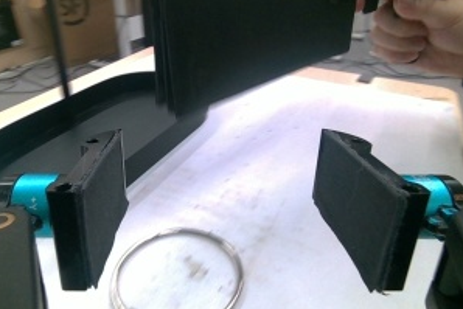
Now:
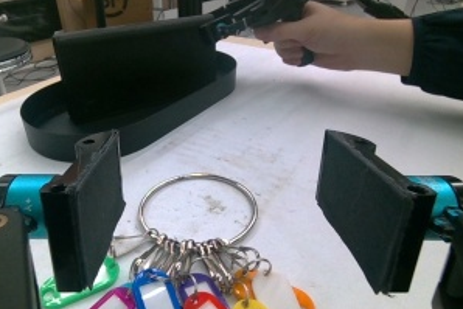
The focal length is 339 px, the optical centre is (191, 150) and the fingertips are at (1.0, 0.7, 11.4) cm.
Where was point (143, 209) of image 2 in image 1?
[118, 282]
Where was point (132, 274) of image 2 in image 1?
out of view
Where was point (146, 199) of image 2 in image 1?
[120, 267]
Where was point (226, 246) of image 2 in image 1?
out of view
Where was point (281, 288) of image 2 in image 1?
out of view
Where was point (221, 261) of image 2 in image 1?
out of view
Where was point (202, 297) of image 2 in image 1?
out of view
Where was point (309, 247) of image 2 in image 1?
out of view
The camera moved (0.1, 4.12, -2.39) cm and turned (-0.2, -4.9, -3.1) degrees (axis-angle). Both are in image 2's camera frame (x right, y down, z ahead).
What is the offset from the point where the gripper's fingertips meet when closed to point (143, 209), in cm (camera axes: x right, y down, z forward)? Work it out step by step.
Match in image 1: (118, 282)
Lens distortion: small
Corrected for the turn = (118, 282) rotated by (0.2, 4.9, 3.1) degrees = (141, 275)
Parallax in y = 275 - 209 = 66 px
Pixels from centre = 275 - 150 = 125 px
Depth = (focal length · move down - pixels from centre · move ahead) / parallax = (339 · 4.12 - 125 · (-2.39)) / 66 = (1396.68 - (-298.75)) / 66 = 1695.43 / 66 = 25.7 cm
Right of the camera = (x - centre x) · depth / focal length = (143 - 191) · 25.7 / 339 = -3.6 cm
Down from the camera = (y - centre y) · depth / focal length = (209 - 150) · 25.7 / 339 = 4.5 cm
Offset = (right, down, depth) - fingertips = (-3.6, 4.5, 25.7) - (1.0, 0.7, 11.4) = (-4.6, 3.8, 14.3) cm
Between the fingers? no
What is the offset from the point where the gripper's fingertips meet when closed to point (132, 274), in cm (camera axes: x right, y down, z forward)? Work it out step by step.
Match in image 1: out of view, so can't triangulate
Depth ≈ 20.2 cm
Right of the camera = (x - centre x) · depth / focal length = (132 - 191) · 20.2 / 339 = -3.5 cm
Down from the camera = (y - centre y) · depth / focal length = (274 - 150) · 20.2 / 339 = 7.4 cm
Offset = (right, down, depth) - fingertips = (-3.5, 7.4, 20.2) - (1.0, 0.7, 11.4) = (-4.5, 6.7, 8.8) cm
Between the fingers? no
